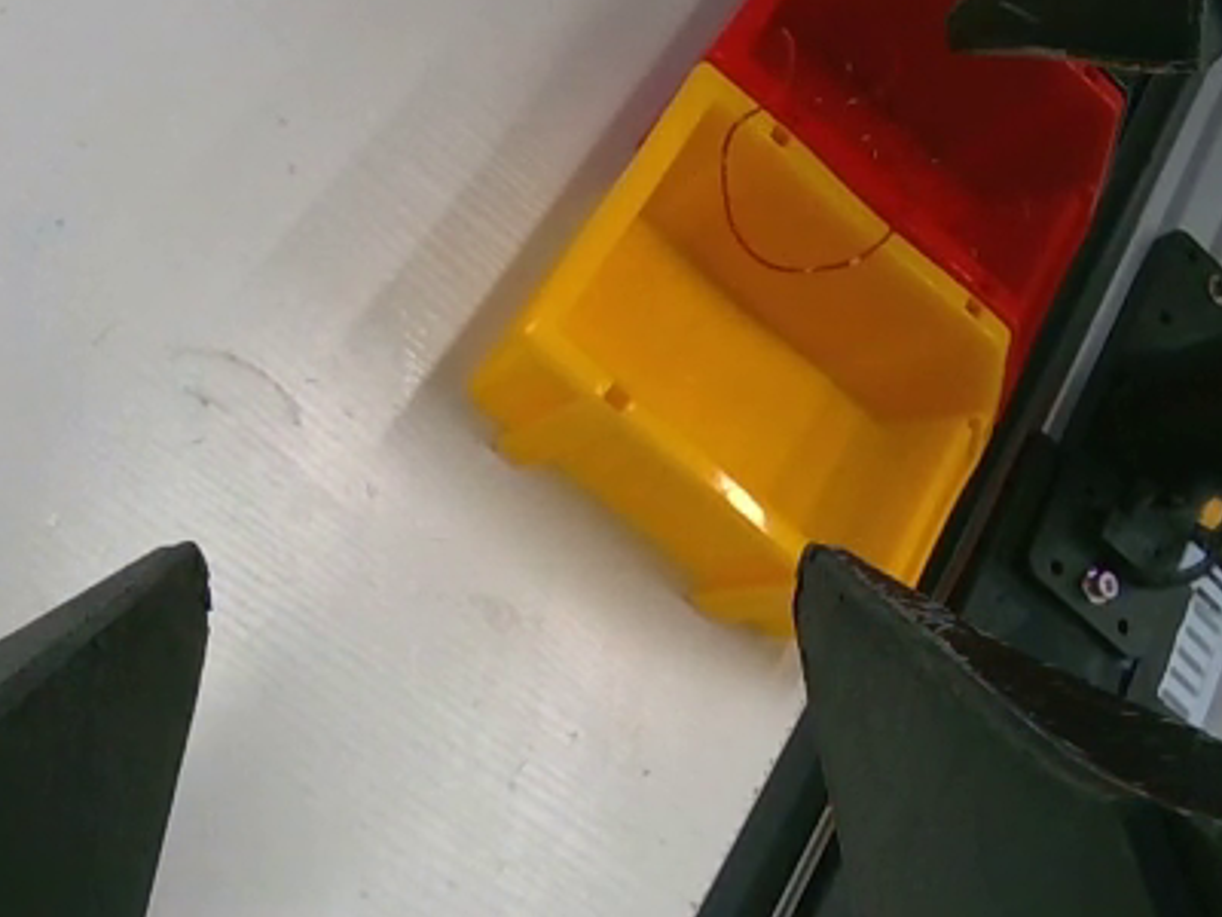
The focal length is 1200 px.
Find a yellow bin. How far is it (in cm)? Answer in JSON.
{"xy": [737, 362], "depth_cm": 45.0}
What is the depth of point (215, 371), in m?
0.376
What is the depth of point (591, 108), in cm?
45.1
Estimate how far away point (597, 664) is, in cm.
40.6
